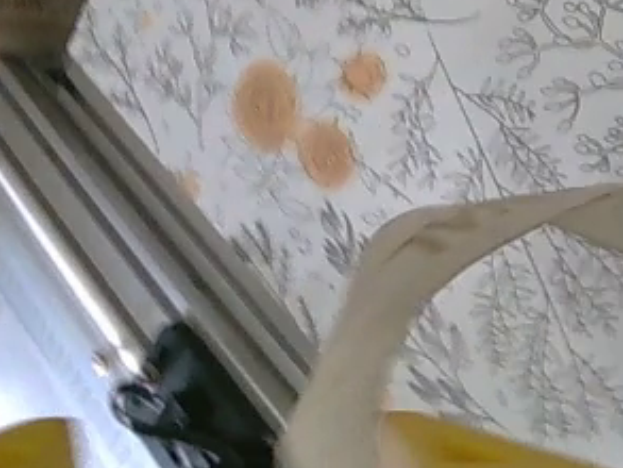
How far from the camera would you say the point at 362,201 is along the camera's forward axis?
35.5 centimetres

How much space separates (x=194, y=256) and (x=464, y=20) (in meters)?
0.184

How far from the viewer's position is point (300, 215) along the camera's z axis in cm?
37.7

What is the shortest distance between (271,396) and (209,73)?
0.517ft

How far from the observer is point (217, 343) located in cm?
42.1

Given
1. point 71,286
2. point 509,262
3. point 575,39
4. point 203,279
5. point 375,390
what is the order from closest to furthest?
point 575,39 → point 509,262 → point 375,390 → point 203,279 → point 71,286

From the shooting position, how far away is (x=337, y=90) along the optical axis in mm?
355

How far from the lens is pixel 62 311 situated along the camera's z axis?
50.0 cm

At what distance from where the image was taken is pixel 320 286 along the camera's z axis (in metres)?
0.375

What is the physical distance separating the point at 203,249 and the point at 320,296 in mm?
74

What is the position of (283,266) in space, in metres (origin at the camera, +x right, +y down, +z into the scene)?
(-0.013, 0.015, 0.386)

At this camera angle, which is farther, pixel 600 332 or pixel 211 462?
pixel 211 462

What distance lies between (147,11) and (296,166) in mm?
126

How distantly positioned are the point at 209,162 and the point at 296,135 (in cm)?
5.7

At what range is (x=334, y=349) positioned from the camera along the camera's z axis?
35.1 centimetres

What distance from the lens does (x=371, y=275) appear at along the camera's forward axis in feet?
1.121

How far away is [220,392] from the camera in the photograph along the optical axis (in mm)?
412

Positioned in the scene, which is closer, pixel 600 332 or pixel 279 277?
pixel 600 332

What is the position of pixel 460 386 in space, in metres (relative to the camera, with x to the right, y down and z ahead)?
(0.057, 0.058, 0.339)

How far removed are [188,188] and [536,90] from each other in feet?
0.614

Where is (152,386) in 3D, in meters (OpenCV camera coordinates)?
(-0.084, 0.079, 0.438)

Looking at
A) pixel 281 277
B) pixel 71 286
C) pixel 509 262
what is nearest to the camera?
pixel 509 262

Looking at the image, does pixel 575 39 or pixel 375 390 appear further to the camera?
pixel 375 390
